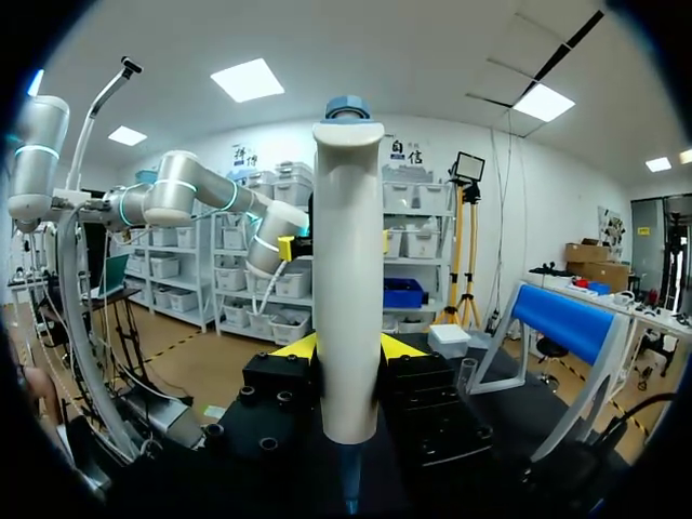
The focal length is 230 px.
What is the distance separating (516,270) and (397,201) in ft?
6.04

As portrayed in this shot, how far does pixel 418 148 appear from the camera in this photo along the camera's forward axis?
7.723 feet

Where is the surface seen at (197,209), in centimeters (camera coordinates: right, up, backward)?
(-168.7, 47.6, -207.3)

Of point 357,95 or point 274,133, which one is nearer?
point 357,95

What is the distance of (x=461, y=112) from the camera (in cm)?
207.4

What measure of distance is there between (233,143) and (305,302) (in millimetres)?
2355

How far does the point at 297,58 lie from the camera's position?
1400 millimetres

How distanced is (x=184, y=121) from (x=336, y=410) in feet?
11.50

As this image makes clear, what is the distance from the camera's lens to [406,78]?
164.1cm

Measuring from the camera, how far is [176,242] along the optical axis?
2442 millimetres

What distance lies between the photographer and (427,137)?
7.671 ft

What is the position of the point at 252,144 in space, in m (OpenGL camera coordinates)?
(-1.278, 1.409, -2.543)

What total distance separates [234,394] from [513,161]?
12.529 ft

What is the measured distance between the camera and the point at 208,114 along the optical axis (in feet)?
6.78

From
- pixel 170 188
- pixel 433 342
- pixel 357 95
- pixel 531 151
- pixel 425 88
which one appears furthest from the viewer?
pixel 531 151

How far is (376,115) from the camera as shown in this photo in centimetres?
238.1

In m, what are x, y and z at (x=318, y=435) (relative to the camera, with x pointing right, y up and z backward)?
(-0.057, -0.327, -0.308)

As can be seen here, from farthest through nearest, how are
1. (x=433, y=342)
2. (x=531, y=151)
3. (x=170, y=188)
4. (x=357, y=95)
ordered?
(x=531, y=151), (x=357, y=95), (x=433, y=342), (x=170, y=188)

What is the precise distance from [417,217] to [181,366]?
8.708 feet

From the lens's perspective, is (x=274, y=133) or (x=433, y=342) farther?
(x=274, y=133)

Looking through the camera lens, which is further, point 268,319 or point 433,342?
point 268,319

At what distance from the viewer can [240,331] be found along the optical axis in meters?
2.12

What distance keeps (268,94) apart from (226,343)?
2.66 metres
